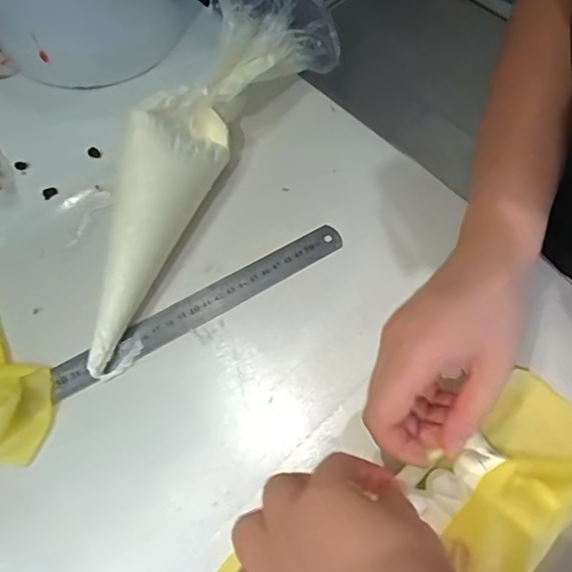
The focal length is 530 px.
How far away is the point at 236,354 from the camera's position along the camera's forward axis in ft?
1.30

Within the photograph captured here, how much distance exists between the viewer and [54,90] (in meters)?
0.54

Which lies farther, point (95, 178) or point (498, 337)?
point (95, 178)

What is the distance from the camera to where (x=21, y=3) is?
463 mm

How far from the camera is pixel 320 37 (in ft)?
1.59

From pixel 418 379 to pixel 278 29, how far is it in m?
0.34

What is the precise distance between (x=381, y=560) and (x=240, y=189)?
0.33 m

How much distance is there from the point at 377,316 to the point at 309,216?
10.7 centimetres

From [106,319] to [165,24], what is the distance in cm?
32.3

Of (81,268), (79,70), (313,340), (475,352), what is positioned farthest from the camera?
(79,70)

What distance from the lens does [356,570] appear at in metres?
0.20

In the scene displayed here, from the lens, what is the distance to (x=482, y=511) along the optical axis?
306 millimetres

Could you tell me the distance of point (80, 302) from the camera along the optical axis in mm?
457

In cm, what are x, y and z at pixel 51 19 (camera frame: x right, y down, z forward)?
(-19.2, -22.8, 48.3)

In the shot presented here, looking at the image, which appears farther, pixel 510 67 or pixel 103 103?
pixel 103 103

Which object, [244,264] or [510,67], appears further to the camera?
[244,264]

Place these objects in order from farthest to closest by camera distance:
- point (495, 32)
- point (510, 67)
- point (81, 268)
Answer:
point (495, 32) → point (81, 268) → point (510, 67)

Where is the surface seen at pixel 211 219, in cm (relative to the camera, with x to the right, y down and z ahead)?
(-5.6, -5.7, 45.4)

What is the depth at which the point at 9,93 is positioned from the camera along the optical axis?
0.55 metres

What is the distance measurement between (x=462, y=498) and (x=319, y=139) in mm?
328

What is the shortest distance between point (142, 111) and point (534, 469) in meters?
0.37

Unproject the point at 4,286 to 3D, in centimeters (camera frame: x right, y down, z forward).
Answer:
(-20.7, -0.2, 44.5)

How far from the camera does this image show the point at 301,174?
470mm
